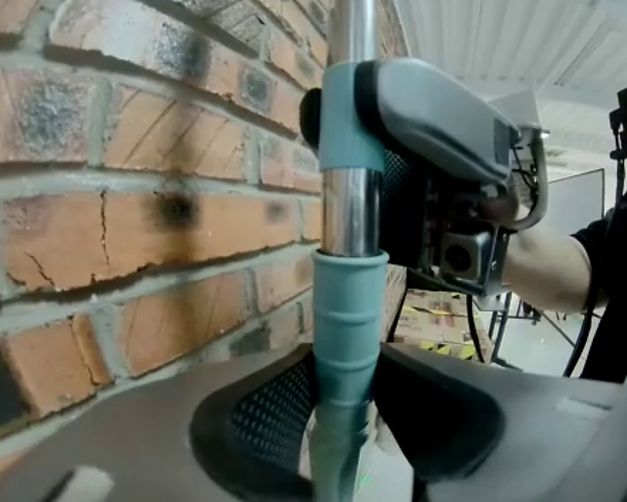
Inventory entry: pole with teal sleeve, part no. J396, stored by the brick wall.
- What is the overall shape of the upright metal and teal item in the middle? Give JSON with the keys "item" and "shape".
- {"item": "upright metal and teal pole", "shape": "cylindrical"}
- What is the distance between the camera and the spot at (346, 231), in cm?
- about 7.2 cm
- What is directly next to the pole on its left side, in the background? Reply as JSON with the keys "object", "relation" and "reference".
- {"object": "brick wall", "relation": "left of", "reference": "pole"}
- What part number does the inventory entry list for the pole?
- Part no. J396
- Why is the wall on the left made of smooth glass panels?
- The wall on the left isn't glass; it is made of bricks.
